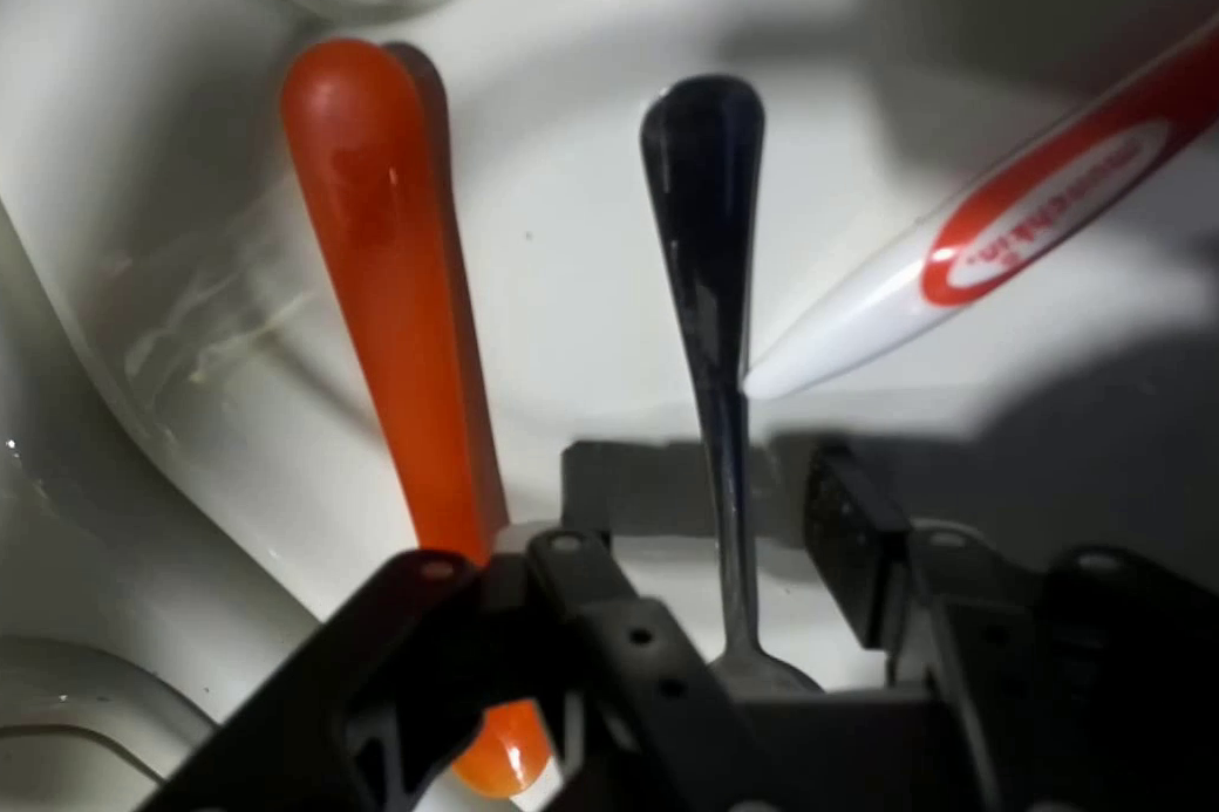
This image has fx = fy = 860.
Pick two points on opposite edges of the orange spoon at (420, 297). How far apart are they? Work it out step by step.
Actual size ≈ 2.3 cm
Endpoints: (345, 321), (466, 283)
Size in pixels = √((466 − 345)² + (321 − 283)²) = 127 px
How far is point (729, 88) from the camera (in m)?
0.137
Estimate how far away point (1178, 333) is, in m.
0.153
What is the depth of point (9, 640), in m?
0.197
